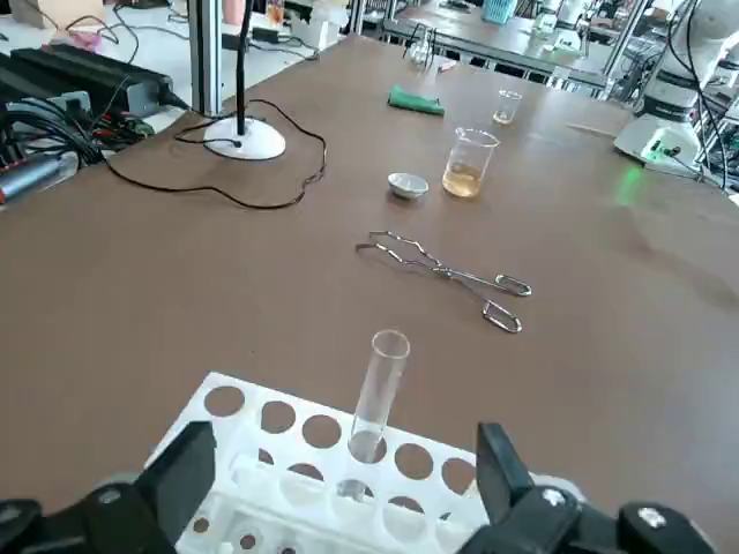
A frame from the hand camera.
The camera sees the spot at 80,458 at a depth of 0.316 m.
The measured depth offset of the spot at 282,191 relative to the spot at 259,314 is 0.215 m.
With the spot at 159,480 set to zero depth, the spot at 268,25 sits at 1.512 m.
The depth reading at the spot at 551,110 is 1.442 m.
